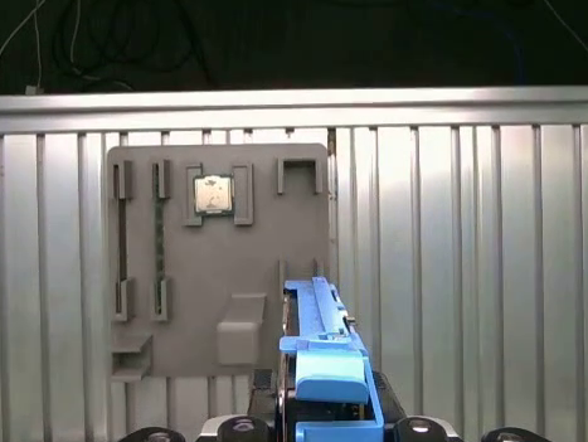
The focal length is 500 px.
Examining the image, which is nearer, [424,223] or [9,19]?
[424,223]

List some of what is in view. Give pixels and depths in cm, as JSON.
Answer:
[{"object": "grey holder plate", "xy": [219, 268], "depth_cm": 47.0}, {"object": "ribbed table", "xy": [519, 268], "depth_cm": 48.6}, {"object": "disk", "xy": [324, 349], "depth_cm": 14.4}]

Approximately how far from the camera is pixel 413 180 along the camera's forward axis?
481 millimetres

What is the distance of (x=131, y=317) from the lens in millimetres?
466

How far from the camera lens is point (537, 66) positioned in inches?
51.67

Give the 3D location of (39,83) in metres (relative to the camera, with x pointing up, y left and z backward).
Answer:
(0.365, 0.676, -1.297)

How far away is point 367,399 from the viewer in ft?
0.424

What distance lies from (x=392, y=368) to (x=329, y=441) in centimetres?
38.7

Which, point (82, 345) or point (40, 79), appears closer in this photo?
point (82, 345)

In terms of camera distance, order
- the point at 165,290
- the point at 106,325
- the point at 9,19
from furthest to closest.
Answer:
the point at 9,19 > the point at 106,325 > the point at 165,290

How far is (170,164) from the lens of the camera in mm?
464

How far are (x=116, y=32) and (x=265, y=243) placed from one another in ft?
3.513

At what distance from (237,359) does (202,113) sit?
0.803 feet

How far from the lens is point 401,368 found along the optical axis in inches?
19.19

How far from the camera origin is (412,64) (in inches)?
51.42

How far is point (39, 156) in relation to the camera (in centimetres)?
47.3

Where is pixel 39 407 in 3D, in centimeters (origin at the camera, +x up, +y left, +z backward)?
(-18.0, 24.6, -48.5)

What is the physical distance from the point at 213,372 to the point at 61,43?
1.157 m
